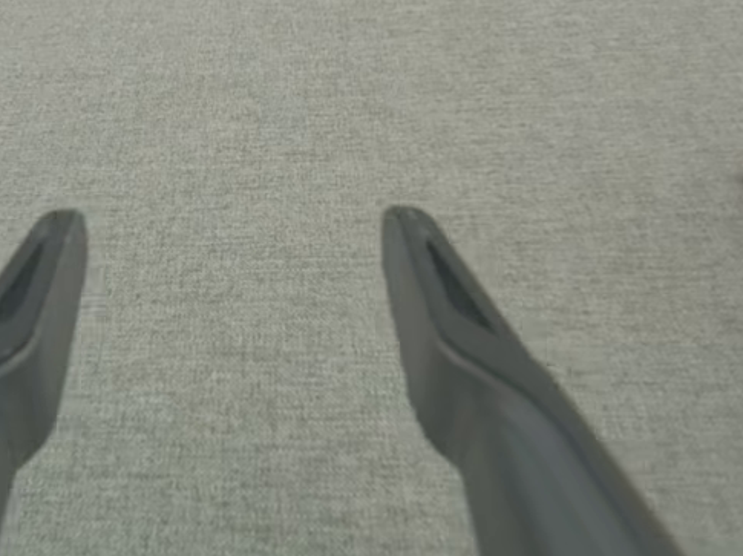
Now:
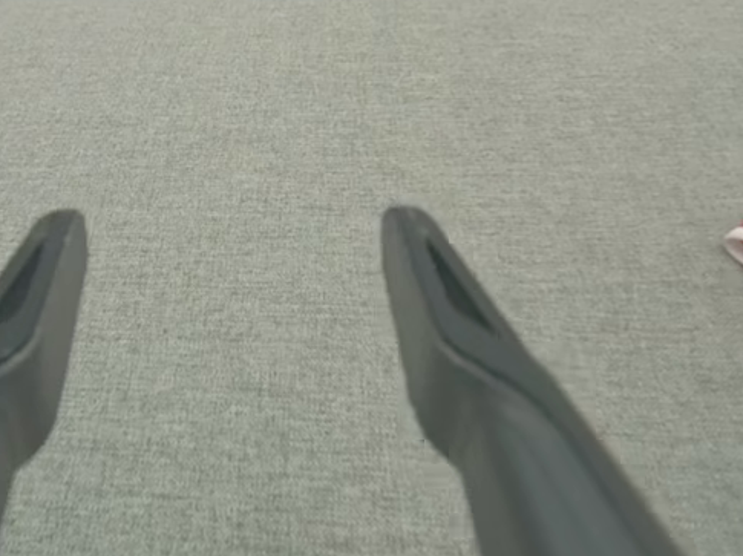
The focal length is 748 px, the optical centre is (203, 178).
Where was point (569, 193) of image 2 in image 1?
[571, 125]
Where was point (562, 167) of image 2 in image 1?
[563, 97]
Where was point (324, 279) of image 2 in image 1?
[309, 230]
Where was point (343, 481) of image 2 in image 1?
[338, 450]
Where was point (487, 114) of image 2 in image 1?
[480, 44]
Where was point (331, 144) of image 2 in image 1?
[313, 85]
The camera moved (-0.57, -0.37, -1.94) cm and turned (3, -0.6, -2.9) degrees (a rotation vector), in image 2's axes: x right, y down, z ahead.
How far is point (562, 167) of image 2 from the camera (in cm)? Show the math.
Match in image 1: (563, 97)
Lens distortion: small
Without the rotation = (563, 97) rotated by (-3, 0.6, 2.9) degrees = (574, 155)
Shift in x = 574 - 562 = 12 px
Pixels from centre = 574 - 203 = 371 px
Depth = (focal length × move right - pixels from centre × move ahead) / shift = (748 × (-0.57) - 371 × (-1.94)) / 12 = (-426.36 - (-719.74)) / 12 = 293.38 / 12 = 24.4 cm
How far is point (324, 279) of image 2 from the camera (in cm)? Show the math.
Match in image 1: (309, 230)
Lens distortion: small
Without the rotation = (309, 230) rotated by (-3, 0.6, 2.9) degrees = (314, 275)
Shift in x = 314 - 324 = -10 px
Pixels from centre = 314 - 203 = 111 px
Depth = (focal length × move right - pixels from centre × move ahead) / shift = (748 × (-0.57) - 111 × (-1.94)) / (-10) = (-426.36 - (-215.34)) / (-10) = -211.02 / (-10) = 21.1 cm
